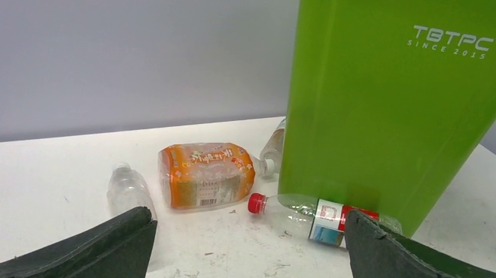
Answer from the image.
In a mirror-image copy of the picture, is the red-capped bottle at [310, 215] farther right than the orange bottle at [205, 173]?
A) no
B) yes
A) no
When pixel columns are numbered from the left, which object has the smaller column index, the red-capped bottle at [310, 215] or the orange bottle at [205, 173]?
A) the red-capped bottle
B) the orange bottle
B) the orange bottle
